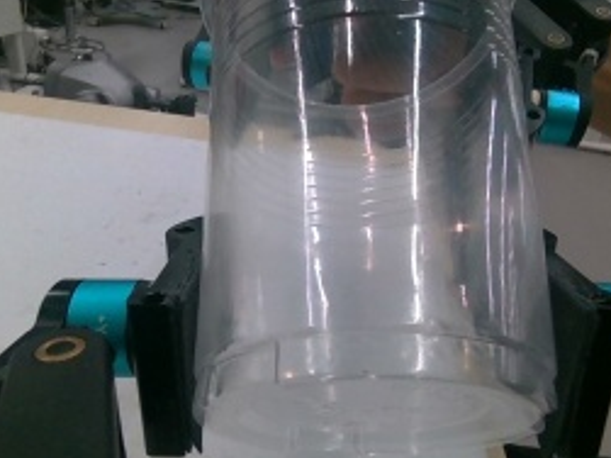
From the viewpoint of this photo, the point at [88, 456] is 5.3 centimeters away.
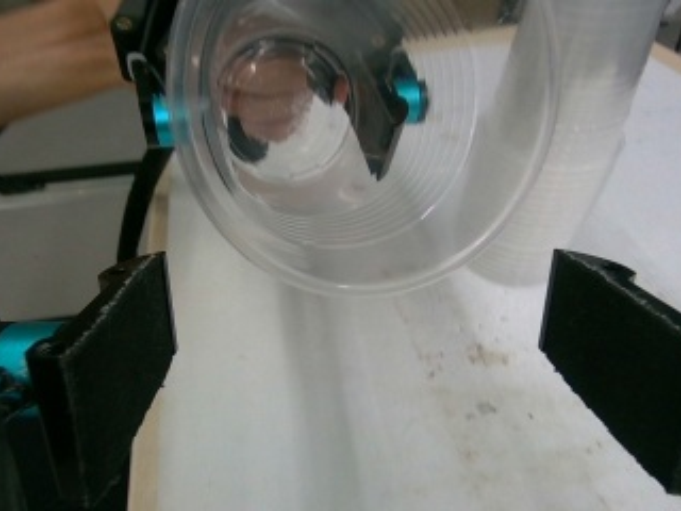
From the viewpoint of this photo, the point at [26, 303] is 120.4 centimeters away.
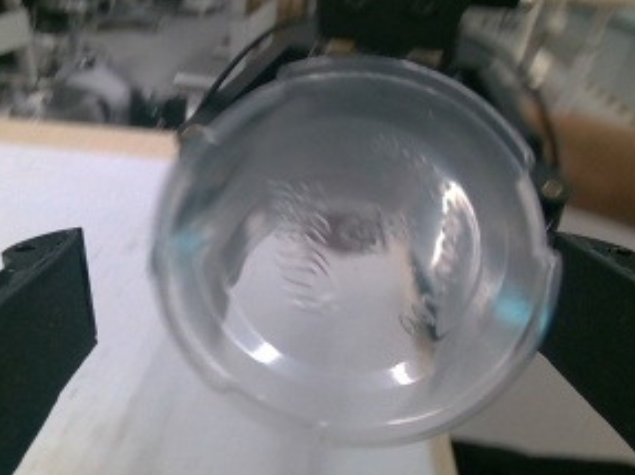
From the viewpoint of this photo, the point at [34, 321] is 8.2 centimeters away.
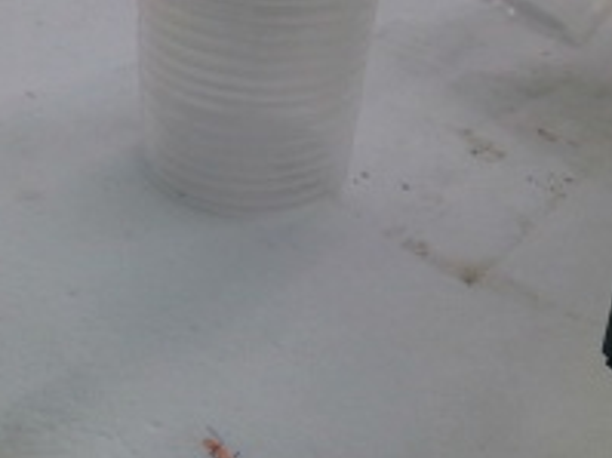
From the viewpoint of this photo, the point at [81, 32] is 29.9 centimeters away.
